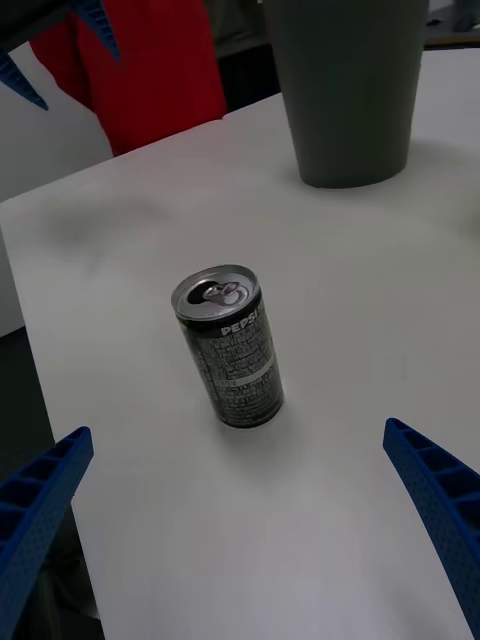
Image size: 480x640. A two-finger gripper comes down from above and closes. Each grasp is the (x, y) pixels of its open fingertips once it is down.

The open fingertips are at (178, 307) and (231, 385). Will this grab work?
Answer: Yes

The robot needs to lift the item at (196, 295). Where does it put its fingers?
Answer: [[167, 345], [282, 313]]

